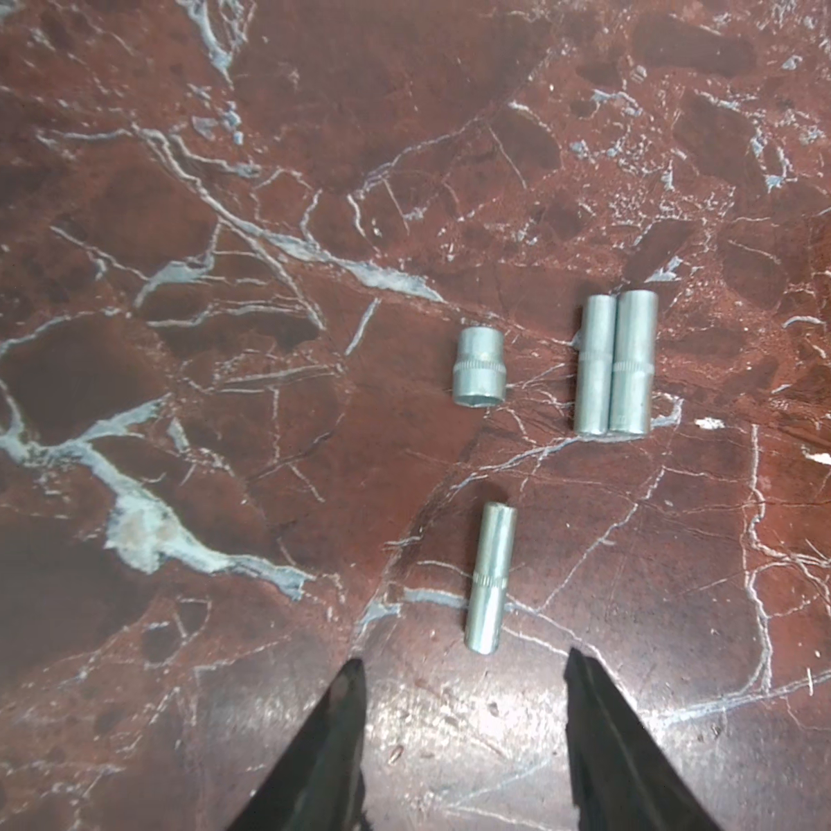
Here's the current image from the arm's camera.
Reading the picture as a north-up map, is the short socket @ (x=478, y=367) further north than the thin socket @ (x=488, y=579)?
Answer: Yes
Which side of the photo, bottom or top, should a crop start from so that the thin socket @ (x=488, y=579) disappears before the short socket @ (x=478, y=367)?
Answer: Bottom
